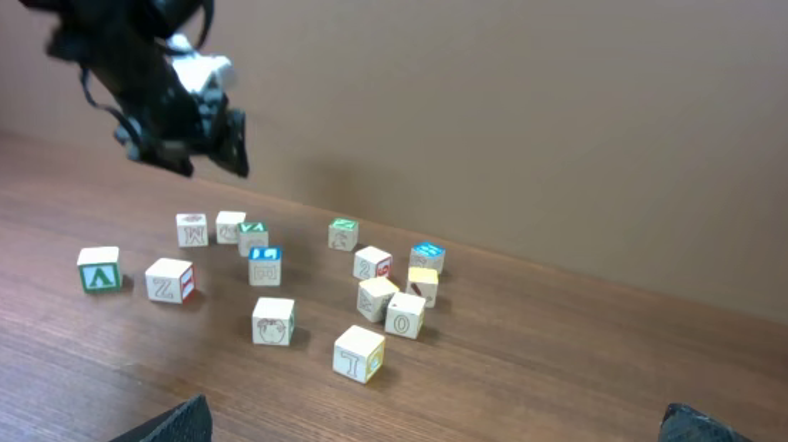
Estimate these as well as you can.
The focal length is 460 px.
> After releasing the small wooden cube located at (99, 258), which way in the camera image should the wrist move to get to the cream oval-marked cube located at (356, 358), left or right?
Right.
> If the image were flipped horizontally, which would be further left, the cream oval-marked cube located at (356, 358) or the small wooden cube located at (99, 258)?
The cream oval-marked cube.
